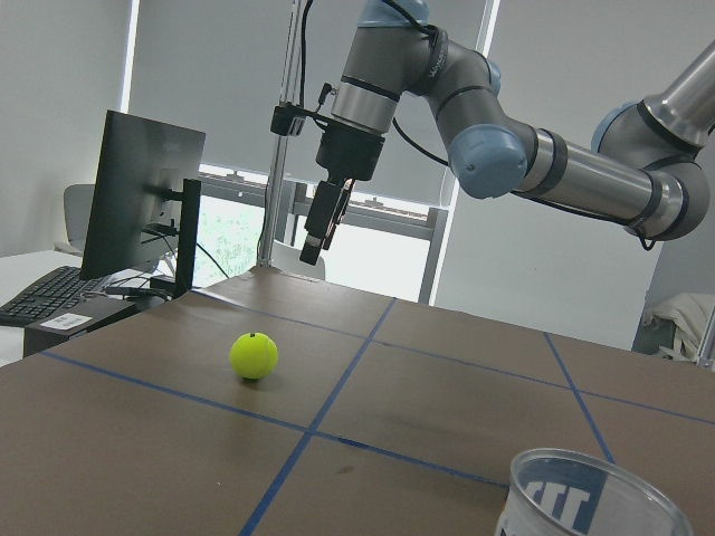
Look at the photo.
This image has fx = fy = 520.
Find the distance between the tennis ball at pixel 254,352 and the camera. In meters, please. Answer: About 0.737 meters.
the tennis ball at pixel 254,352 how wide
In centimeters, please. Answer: About 6.8 centimeters.
